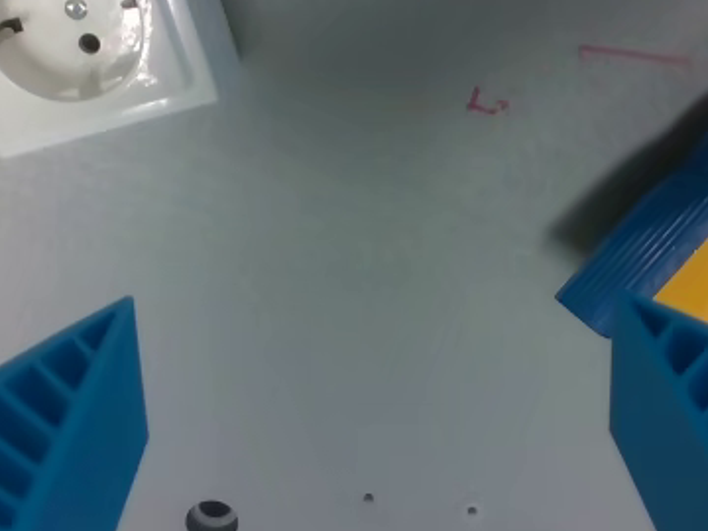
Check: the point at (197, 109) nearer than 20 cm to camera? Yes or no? no
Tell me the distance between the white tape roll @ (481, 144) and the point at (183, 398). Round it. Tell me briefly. I don't see any white tape roll in this image.
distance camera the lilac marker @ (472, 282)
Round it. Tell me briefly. I can't spot any lilac marker.
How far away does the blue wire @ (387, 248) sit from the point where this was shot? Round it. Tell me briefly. I can't spot any blue wire.
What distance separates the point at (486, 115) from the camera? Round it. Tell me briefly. The range from the camera to the point at (486, 115) is 36 cm.
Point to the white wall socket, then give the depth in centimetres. (73, 0), 31 cm
